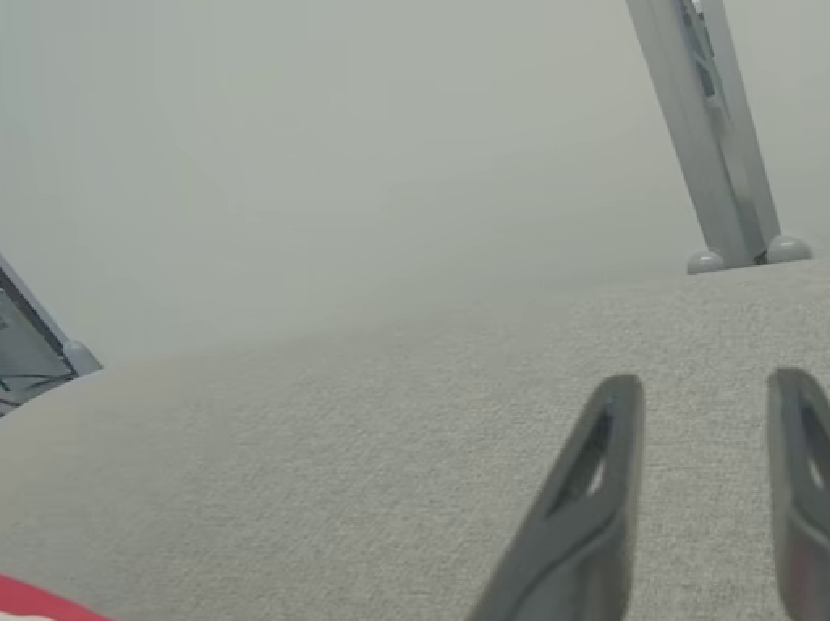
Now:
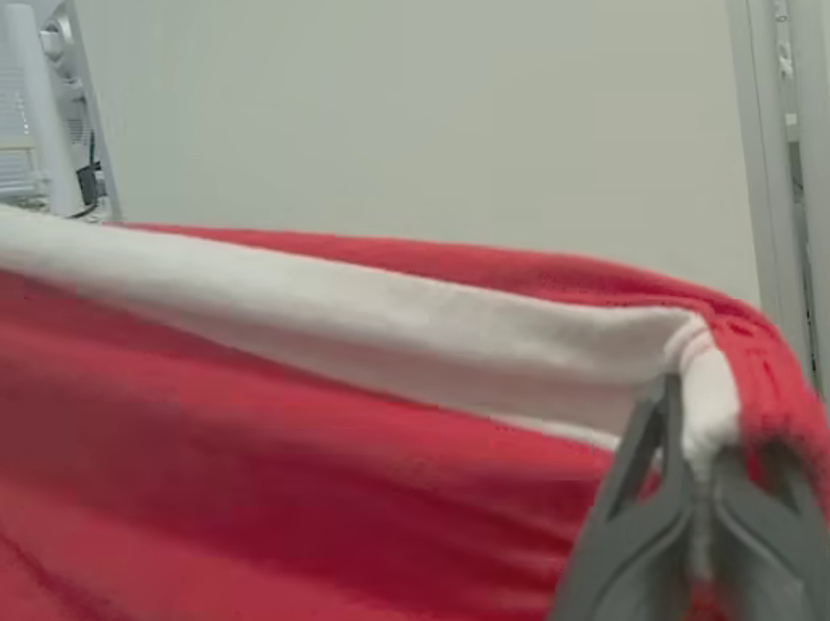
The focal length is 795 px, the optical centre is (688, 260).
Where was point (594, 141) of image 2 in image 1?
out of view
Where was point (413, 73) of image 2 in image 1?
out of view
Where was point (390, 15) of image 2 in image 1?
out of view
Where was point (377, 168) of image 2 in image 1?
out of view
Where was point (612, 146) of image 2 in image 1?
out of view
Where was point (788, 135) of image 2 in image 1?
out of view
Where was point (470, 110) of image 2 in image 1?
out of view
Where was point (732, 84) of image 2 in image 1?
out of view
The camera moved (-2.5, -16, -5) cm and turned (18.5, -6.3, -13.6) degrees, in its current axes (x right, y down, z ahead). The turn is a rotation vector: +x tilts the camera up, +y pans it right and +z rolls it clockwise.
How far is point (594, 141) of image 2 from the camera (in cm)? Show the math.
Match in image 1: out of view, so can't triangulate
Depth: about 73.1 cm
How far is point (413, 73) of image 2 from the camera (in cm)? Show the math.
Match in image 1: out of view, so can't triangulate
Depth: about 81.6 cm
